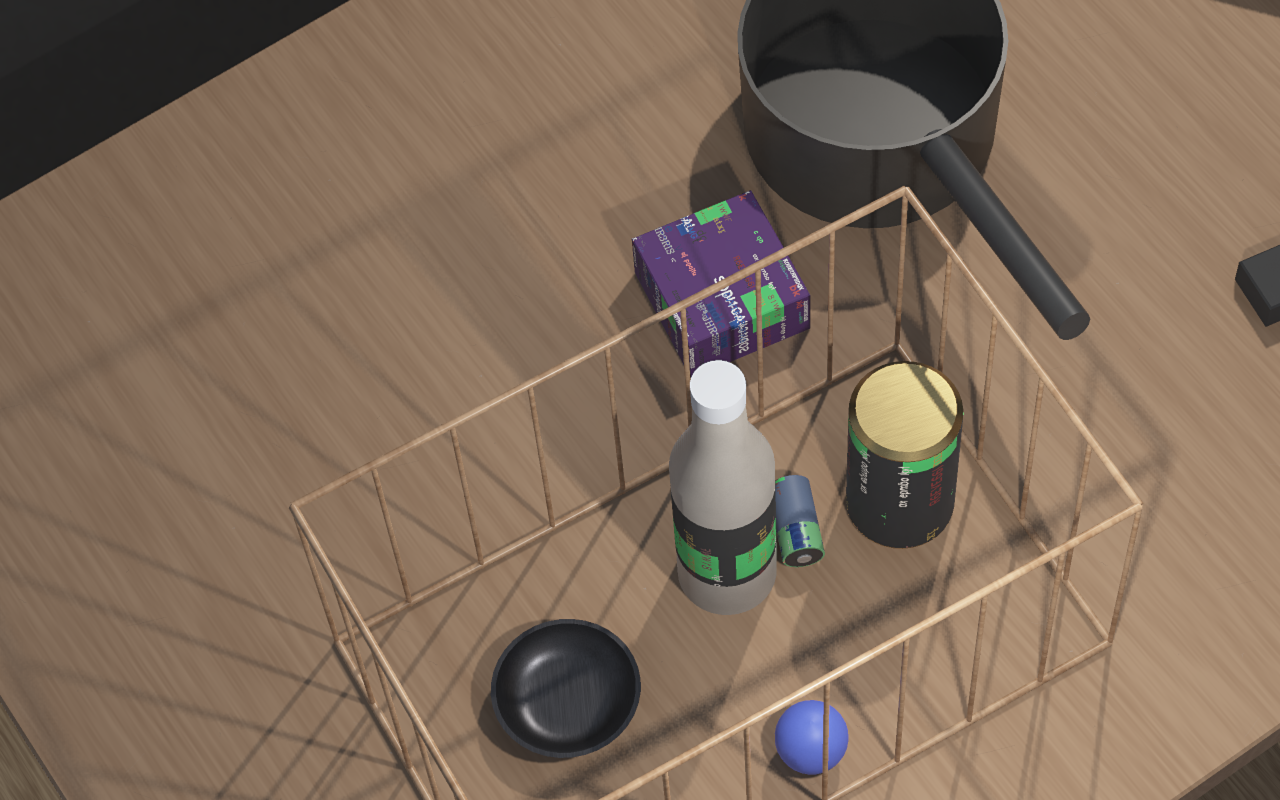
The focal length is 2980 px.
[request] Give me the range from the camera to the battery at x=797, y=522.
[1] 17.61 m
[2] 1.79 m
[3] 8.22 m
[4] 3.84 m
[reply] [2] 1.79 m
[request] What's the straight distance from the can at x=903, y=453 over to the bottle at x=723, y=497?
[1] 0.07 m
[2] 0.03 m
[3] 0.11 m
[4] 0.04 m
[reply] [3] 0.11 m
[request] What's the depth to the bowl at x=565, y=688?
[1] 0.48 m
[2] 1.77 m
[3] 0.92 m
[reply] [2] 1.77 m
